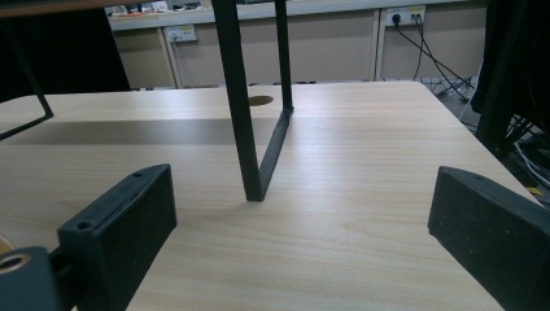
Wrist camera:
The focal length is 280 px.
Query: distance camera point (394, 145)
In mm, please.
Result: 326 mm from the camera.
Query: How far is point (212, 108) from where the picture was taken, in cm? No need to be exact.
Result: Roughly 49 cm.
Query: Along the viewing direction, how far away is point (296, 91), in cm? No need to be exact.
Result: Close to 54 cm.
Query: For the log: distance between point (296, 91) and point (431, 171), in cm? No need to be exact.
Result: Approximately 32 cm.
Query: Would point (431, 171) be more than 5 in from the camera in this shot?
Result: Yes
